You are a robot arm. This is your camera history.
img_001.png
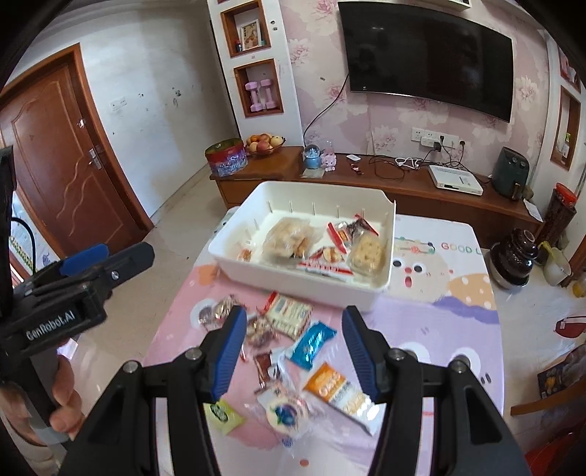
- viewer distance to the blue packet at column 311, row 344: 30.6 cm
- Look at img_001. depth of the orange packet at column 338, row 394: 25.3 cm
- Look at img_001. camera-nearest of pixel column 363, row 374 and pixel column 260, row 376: pixel column 363, row 374
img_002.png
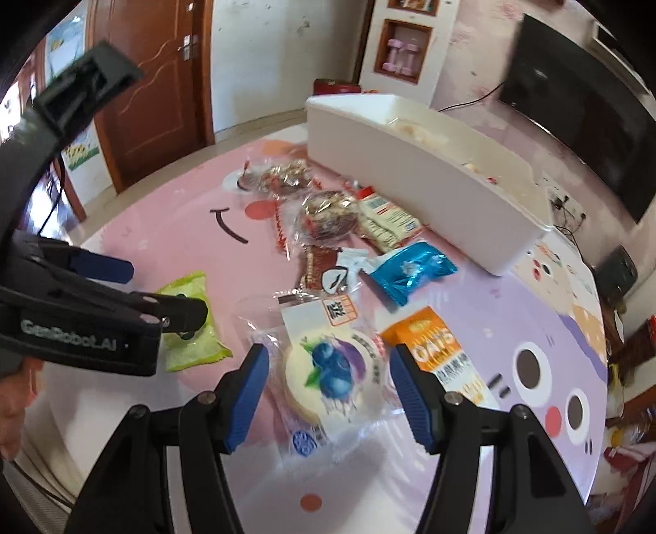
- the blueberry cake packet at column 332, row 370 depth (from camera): 12.2 cm
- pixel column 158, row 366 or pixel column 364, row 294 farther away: pixel column 364, row 294
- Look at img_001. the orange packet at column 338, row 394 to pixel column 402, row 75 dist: 143.2 cm
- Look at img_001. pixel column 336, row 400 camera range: 24.7 cm
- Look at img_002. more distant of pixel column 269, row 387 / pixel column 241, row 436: pixel column 269, row 387
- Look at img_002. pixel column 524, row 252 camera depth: 18.5 cm
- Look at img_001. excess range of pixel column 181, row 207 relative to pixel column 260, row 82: 91.2 cm
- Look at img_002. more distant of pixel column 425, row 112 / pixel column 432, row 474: pixel column 425, row 112
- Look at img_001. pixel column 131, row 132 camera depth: 142.5 cm
